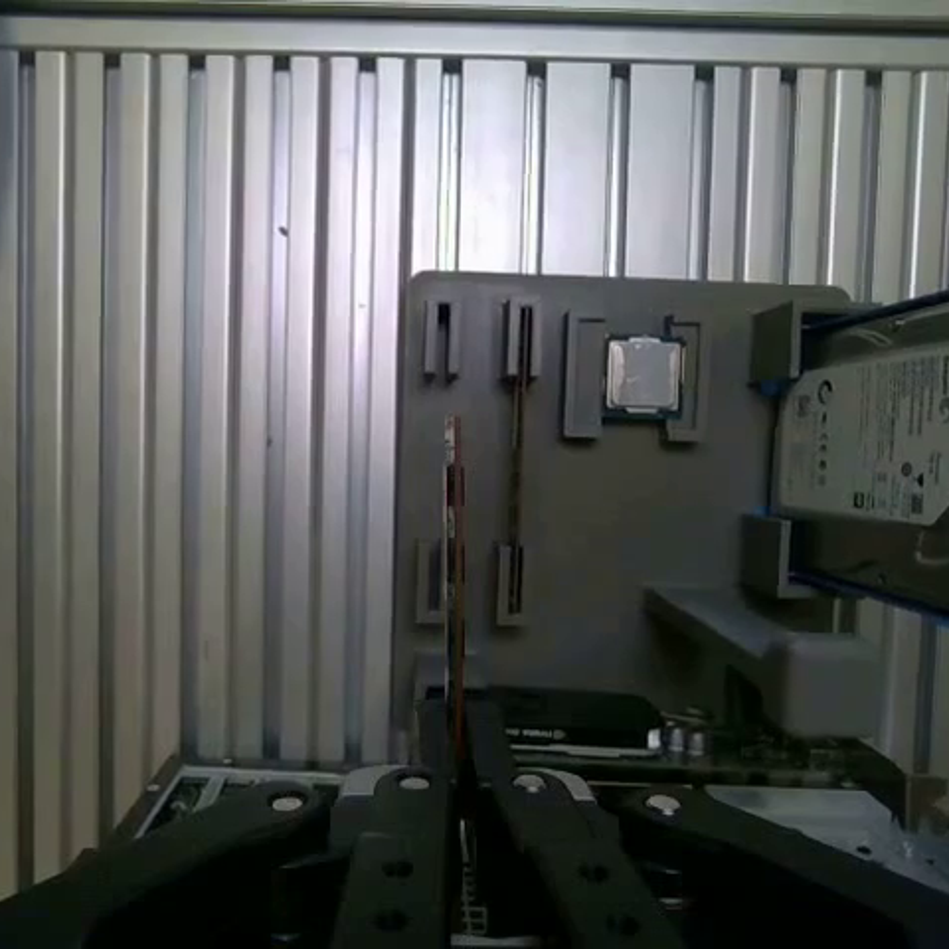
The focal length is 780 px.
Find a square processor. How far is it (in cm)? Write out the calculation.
Position in the image: (641, 364)
Endpoints: (644, 337), (644, 418)
Size in pixels = 418 - 337 = 81 px
Physical size ≈ 3.6 cm
Distance from the camera = focal length · physical size / size in pixels = 780 · 3.6 / 81 = 34.7 cm
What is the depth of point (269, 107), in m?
0.361
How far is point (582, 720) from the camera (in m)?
0.301
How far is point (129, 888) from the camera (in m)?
0.083
